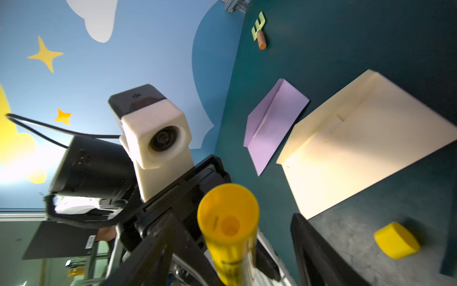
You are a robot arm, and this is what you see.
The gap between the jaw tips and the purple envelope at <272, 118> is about 359 millimetres.
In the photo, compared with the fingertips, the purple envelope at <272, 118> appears higher.
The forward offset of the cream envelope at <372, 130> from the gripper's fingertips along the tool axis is 137 millimetres.
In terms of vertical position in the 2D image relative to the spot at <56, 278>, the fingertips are further up.
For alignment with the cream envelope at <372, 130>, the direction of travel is right.
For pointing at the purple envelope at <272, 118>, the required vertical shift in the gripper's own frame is down.
